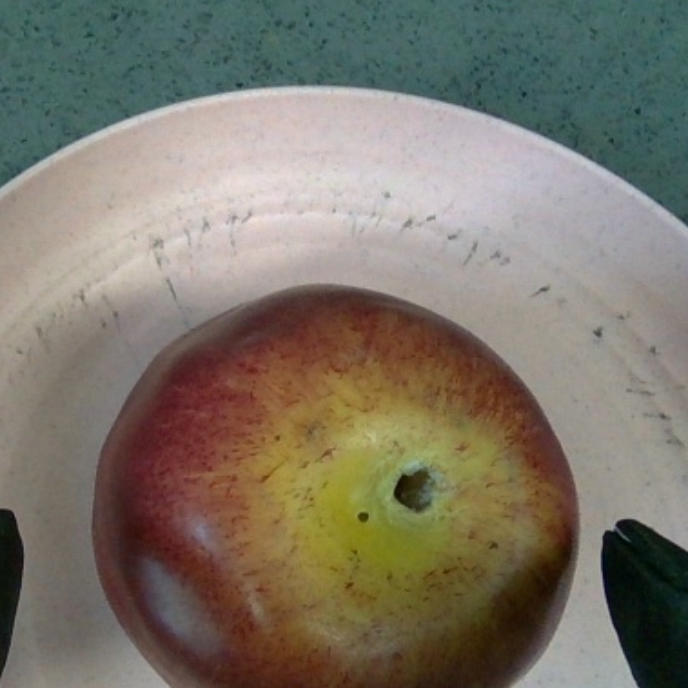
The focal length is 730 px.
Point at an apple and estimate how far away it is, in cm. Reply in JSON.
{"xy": [336, 496], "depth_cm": 9.5}
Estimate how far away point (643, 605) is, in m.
0.091
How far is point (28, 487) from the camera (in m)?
0.159
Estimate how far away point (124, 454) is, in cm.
11.0
